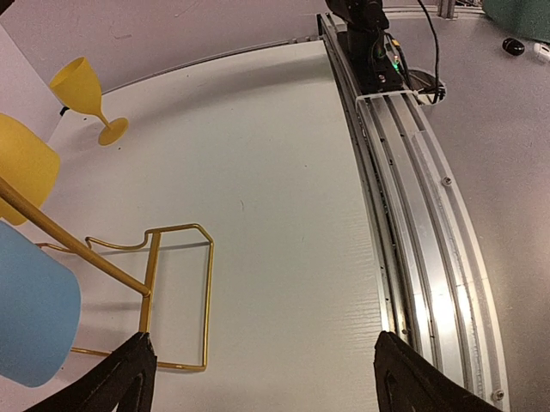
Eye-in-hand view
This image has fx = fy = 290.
The side of the gripper that the blue bowl at pixel [30, 309] is on is the left.
The aluminium rail at pixel [412, 223] lies ahead of the gripper tips, along the gripper axis, by nineteen centimetres.
The left/right displacement of the aluminium rail at pixel [412, 223] relative to the tool tip is sixteen centimetres right.
